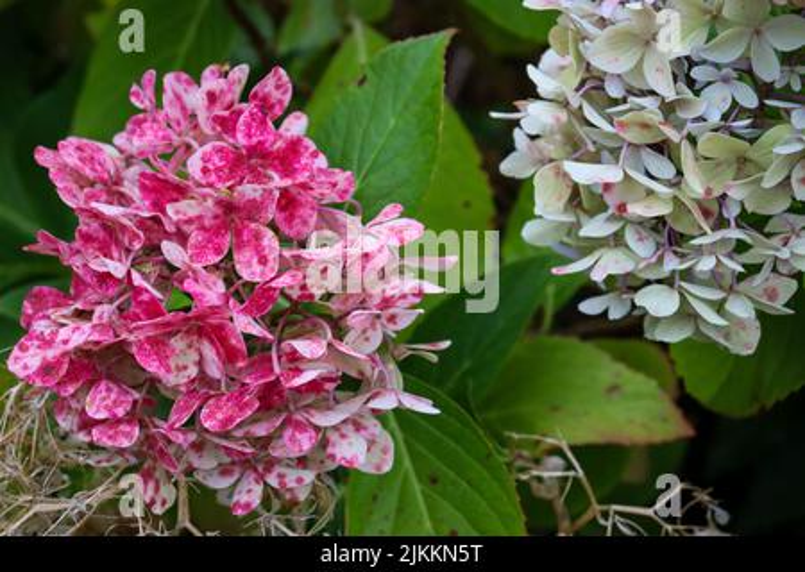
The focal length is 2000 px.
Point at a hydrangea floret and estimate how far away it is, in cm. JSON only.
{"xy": [220, 301], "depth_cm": 63.0}
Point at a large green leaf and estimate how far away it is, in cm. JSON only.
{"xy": [580, 397], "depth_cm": 80.9}
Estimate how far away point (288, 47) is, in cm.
94.6
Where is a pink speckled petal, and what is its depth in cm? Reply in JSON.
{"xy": [254, 251], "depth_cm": 63.7}
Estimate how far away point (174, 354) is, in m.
0.63
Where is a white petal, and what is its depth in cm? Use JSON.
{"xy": [593, 172], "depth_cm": 65.1}
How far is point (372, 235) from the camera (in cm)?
64.3
